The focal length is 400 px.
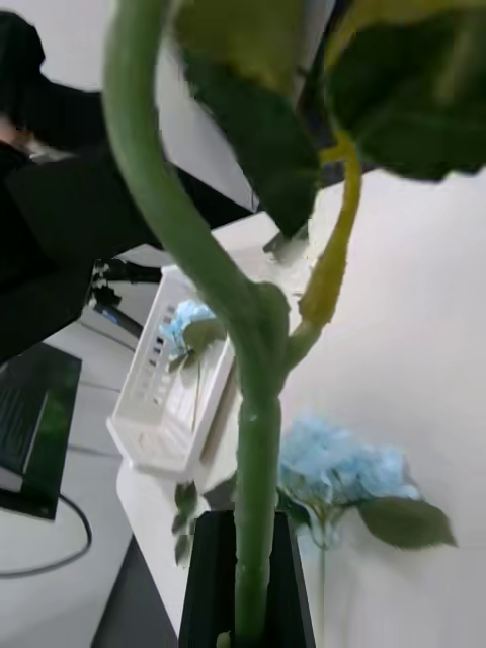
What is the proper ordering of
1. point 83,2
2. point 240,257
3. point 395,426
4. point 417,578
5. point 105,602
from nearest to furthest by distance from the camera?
point 417,578, point 395,426, point 240,257, point 83,2, point 105,602

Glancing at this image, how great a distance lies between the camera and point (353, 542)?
1.241 ft

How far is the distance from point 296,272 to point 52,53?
6.864 ft

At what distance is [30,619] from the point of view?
2.214m

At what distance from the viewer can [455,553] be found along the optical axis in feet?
0.987

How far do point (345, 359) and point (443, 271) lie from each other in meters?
0.145

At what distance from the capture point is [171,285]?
87.2 centimetres

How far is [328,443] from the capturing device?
0.370m

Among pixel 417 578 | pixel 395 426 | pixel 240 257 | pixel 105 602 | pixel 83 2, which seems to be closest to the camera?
pixel 417 578

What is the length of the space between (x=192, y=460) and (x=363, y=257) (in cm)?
41.3

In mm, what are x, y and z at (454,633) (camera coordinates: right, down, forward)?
(156, 223, 285)

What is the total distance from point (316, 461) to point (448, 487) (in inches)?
4.24

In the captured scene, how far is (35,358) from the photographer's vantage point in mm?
2021

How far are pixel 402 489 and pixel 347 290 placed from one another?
25.3cm

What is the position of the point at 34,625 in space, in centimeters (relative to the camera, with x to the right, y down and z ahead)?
(-114.8, 170.1, 223.1)

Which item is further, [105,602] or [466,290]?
[105,602]

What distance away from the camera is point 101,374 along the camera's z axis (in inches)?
90.13

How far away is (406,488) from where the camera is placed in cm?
34.5

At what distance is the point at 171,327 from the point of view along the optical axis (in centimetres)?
78.0

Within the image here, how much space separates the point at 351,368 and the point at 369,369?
0.082 ft

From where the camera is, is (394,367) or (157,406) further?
(157,406)

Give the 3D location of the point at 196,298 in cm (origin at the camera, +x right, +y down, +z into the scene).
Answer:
(-9.1, -6.0, 88.9)

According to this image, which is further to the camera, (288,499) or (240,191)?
(240,191)
